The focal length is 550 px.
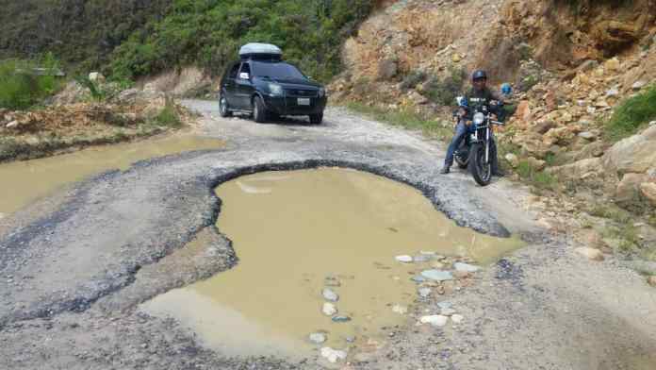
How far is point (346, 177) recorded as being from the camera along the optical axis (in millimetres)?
8039

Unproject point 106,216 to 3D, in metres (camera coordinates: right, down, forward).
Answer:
(-2.31, 0.33, 5.78)

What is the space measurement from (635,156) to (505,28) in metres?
9.37

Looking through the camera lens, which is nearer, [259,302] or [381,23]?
[259,302]

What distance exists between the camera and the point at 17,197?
6.80 metres

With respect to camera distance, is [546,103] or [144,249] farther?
[546,103]

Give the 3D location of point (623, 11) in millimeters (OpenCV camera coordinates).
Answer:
(6903, -4041, 12914)

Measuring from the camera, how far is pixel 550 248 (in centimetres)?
545

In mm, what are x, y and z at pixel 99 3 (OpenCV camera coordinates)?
(-16294, -12935, 39406)

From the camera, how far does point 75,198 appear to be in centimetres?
647

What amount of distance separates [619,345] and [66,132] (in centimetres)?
953

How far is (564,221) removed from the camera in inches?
252

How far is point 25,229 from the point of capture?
537cm

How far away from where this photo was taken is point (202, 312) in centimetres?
394

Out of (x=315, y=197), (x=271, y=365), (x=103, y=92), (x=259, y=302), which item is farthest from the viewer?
(x=103, y=92)

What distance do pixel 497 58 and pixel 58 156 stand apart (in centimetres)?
1154

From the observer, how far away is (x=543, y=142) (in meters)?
9.44

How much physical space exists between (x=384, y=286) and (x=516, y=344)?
118cm

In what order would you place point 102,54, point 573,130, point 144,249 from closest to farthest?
point 144,249, point 573,130, point 102,54

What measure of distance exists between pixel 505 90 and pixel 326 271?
12.1ft

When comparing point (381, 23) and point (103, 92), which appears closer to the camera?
point (103, 92)

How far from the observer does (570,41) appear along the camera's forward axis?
46.1ft

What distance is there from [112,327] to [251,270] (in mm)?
1360
